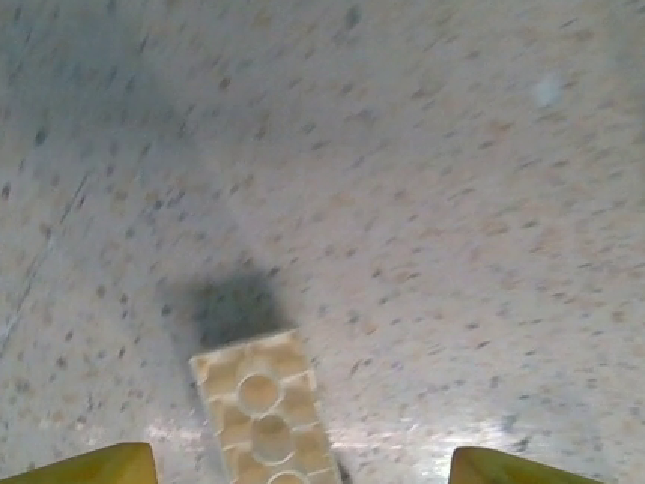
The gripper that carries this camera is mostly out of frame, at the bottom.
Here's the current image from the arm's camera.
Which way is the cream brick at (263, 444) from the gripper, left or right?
left

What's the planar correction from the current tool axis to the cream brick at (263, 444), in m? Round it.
left: 0.01 meters, then down: 0.05 meters

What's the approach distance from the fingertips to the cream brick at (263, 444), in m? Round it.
about 0.06 meters

